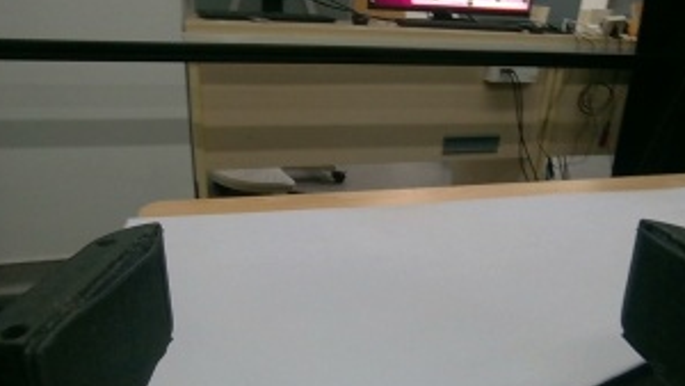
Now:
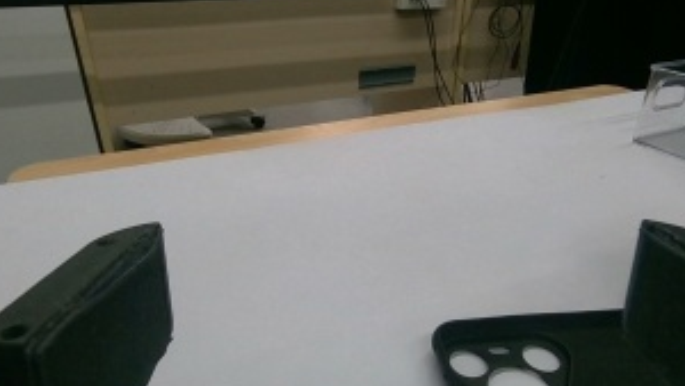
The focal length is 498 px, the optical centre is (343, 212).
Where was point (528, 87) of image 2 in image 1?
[617, 168]
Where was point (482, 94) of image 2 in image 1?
[567, 170]
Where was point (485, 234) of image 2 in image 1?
[579, 314]
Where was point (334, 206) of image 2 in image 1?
[428, 270]
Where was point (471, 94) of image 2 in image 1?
[554, 169]
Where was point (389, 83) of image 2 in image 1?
[472, 151]
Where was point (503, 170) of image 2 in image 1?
[597, 252]
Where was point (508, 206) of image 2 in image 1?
[603, 289]
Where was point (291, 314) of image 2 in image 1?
[388, 368]
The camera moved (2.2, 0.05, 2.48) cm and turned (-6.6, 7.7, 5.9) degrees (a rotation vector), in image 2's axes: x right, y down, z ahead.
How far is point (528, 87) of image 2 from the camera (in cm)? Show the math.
Same point in image 1: (617, 168)
Lens distortion: small
With the camera's turn undone = (617, 168) rotated by (6.6, -7.7, -5.9) degrees = (531, 90)
Disparity in x = 531 - 528 = 3 px, too small to triangulate
Depth ≈ 158.5 cm
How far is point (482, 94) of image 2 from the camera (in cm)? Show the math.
Same point in image 1: (567, 170)
Lens distortion: small
With the camera's turn undone = (567, 170) rotated by (6.6, -7.7, -5.9) degrees = (486, 96)
Disparity in x = 486 - 482 = 4 px, too small to triangulate
Depth ≈ 183.7 cm
